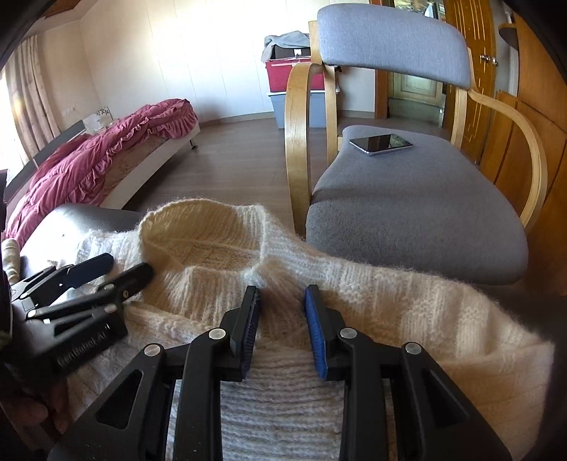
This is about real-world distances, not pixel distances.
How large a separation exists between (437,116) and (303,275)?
2903 millimetres

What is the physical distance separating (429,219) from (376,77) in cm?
197.1

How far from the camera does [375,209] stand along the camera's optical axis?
0.297 m

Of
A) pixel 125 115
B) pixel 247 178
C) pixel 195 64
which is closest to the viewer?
pixel 247 178

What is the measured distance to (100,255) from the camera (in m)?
0.151

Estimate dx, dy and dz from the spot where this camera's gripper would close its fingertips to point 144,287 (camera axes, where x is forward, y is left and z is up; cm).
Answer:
(0.4, 9.9, 0.0)

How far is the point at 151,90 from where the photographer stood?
1.859 metres

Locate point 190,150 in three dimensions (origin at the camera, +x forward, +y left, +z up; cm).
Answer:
(176.5, 81.3, 79.0)

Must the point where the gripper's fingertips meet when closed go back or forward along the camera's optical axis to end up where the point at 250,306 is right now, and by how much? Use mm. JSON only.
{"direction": "back", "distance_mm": 34}

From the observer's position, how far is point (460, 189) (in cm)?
30.0

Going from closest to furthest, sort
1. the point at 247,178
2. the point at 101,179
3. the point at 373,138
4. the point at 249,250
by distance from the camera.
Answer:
1. the point at 249,250
2. the point at 373,138
3. the point at 101,179
4. the point at 247,178

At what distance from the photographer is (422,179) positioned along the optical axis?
0.330 m

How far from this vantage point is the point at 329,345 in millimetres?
72

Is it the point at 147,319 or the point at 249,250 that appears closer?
the point at 147,319

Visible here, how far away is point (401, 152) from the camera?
40.1 cm

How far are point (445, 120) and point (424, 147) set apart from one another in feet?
6.735

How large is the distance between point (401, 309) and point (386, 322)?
1.2 centimetres

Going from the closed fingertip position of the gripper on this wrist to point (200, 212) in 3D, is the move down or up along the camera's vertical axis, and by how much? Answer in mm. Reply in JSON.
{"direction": "up", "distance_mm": 56}

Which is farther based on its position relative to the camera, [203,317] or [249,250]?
[249,250]

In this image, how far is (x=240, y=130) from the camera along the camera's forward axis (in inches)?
74.01

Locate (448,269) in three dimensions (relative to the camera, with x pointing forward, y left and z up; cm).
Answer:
(21.3, -21.3, -4.1)

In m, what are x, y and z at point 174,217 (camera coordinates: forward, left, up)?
(0.162, 0.085, 0.016)

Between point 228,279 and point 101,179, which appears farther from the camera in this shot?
point 101,179

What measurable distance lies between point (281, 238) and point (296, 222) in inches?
9.33

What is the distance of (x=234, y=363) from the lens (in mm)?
66

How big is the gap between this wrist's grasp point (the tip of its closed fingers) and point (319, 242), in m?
0.177

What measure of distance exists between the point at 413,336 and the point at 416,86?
3054 mm
